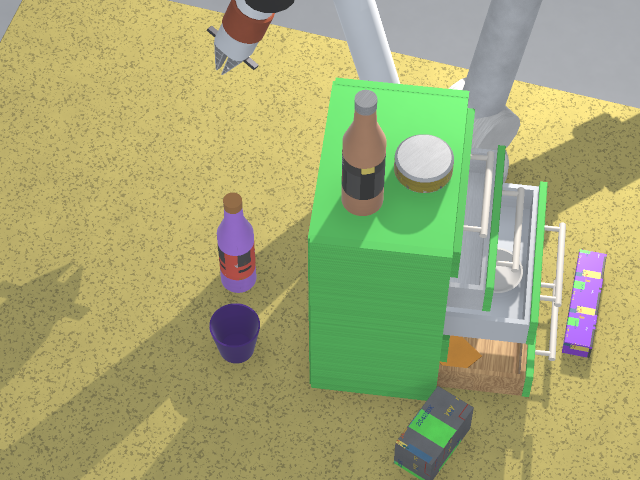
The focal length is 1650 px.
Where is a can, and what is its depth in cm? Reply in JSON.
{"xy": [423, 163], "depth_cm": 235.4}
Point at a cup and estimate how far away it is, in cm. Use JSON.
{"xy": [235, 331], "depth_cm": 273.0}
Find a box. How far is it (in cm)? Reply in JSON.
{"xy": [584, 303], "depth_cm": 272.8}
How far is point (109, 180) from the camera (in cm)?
290.8
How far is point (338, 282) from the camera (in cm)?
240.1
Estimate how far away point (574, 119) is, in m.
2.981
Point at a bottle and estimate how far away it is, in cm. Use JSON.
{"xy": [363, 158], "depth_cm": 223.1}
